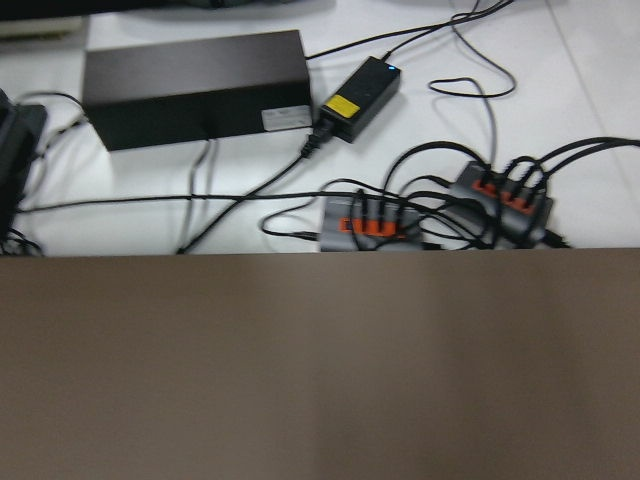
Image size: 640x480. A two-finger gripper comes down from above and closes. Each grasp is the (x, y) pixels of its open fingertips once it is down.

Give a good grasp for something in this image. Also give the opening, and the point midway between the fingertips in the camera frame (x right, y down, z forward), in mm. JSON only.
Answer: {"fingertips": [[324, 95], [396, 117]], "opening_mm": 85, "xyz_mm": [44, -152, 521]}

